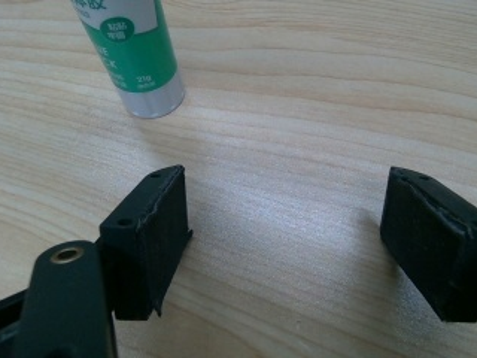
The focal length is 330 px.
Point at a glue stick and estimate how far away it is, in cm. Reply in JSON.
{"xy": [136, 55], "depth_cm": 10.3}
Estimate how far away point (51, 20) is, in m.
0.158
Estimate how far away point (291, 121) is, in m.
0.128
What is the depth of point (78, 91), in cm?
13.5
